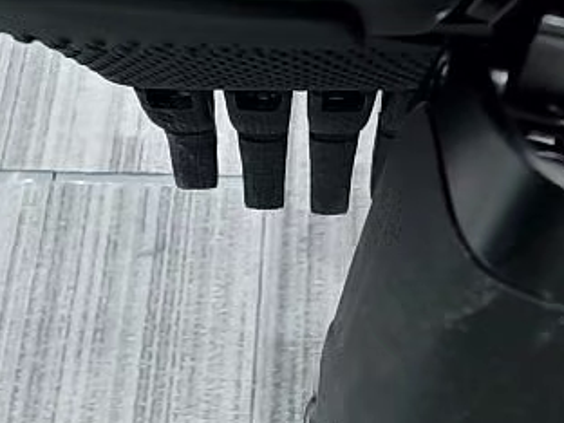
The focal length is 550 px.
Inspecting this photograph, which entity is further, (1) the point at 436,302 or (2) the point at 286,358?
(2) the point at 286,358

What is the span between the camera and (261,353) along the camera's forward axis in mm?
495

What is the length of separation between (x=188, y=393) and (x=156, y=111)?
406mm

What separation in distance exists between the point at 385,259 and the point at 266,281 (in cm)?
45.3

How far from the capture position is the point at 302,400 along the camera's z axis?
1.583 ft

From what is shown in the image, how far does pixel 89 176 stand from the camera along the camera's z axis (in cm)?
55.3

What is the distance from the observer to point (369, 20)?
5.8 centimetres

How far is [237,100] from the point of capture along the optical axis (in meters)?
0.123

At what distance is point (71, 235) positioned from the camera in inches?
21.16

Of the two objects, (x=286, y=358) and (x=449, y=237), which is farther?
(x=286, y=358)

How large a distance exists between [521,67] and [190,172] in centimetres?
11.8

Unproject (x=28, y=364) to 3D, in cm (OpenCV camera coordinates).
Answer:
(-22.5, 13.5, 51.0)

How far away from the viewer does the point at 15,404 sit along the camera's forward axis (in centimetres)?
50.3

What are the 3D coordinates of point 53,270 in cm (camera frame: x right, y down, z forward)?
(-21.3, 5.4, 53.0)

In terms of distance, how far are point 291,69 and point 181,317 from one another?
1.500ft

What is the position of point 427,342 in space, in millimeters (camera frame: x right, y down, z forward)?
(16, 14, 61)

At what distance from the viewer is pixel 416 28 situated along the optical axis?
59 mm

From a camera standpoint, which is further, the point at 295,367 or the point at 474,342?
the point at 295,367

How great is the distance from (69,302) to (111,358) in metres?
0.066

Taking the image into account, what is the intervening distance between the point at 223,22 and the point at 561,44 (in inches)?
1.41

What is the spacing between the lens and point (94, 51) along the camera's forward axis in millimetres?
74
